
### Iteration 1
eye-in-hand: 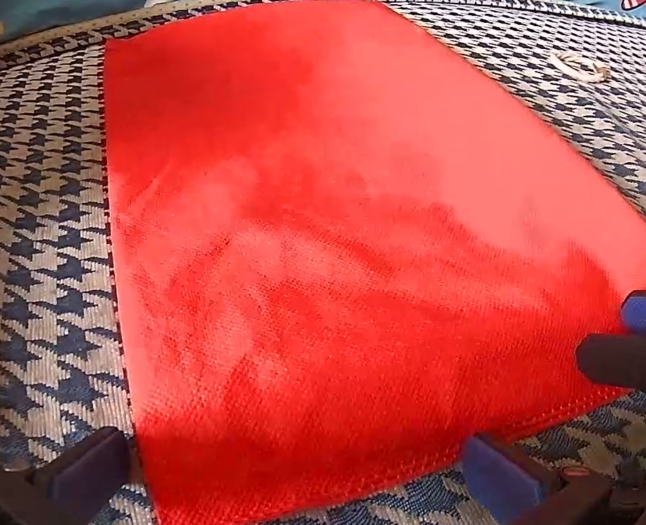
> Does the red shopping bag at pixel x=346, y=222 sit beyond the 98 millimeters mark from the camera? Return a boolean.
true
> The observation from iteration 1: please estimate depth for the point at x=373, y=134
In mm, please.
267
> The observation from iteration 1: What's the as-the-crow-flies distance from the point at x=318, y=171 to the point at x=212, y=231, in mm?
64

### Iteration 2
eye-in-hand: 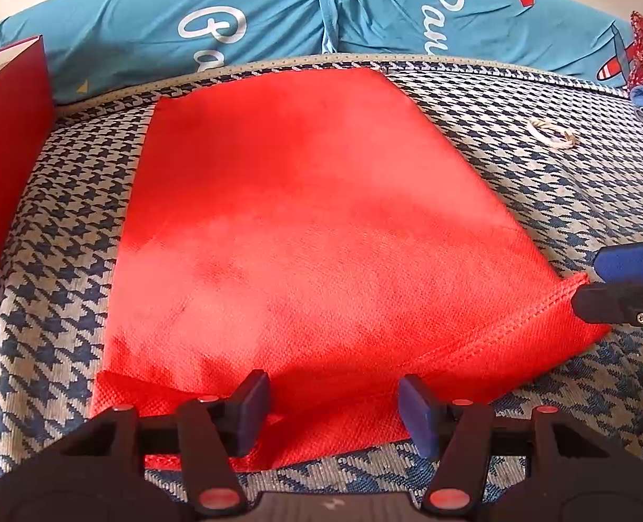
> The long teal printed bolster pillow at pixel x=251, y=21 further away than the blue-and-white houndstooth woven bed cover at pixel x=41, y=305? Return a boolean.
true
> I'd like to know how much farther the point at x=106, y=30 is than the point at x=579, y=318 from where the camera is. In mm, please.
222
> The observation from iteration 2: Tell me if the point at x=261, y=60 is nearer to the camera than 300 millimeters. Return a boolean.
false
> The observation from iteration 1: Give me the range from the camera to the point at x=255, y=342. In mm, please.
162
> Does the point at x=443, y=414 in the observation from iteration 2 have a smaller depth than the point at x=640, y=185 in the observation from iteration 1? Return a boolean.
true
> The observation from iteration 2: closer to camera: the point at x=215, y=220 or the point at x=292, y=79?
point at x=215, y=220
